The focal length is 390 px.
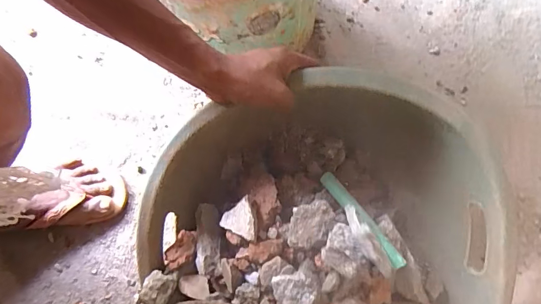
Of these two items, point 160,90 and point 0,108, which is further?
point 160,90

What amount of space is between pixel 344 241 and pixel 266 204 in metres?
0.107

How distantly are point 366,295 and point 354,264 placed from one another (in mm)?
66

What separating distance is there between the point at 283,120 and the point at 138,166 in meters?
0.239

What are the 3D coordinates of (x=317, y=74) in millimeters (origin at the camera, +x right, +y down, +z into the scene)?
(52, -87, 432)

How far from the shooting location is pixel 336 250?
0.427 m

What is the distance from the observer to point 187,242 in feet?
1.591

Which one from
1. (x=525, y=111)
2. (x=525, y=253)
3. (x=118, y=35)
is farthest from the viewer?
(x=525, y=111)

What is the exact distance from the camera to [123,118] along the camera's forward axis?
2.057ft

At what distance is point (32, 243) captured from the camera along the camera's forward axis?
550 millimetres

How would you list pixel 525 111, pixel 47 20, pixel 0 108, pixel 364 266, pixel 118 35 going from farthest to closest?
pixel 47 20
pixel 525 111
pixel 364 266
pixel 118 35
pixel 0 108

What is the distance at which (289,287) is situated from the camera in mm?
417

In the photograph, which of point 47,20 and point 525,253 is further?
point 47,20

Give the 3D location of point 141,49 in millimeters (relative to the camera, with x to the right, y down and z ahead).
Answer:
(-128, -102, 385)

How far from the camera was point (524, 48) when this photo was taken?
2.117ft

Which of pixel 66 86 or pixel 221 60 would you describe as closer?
pixel 221 60

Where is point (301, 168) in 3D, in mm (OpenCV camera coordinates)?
(42, 22, 531)

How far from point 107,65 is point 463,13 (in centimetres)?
62.7

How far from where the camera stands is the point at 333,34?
68.0 cm

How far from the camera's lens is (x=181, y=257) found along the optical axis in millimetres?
469

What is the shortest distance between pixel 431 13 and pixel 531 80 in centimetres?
19.6

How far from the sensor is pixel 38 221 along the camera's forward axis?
0.520m

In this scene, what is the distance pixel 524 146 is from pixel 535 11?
26.3cm
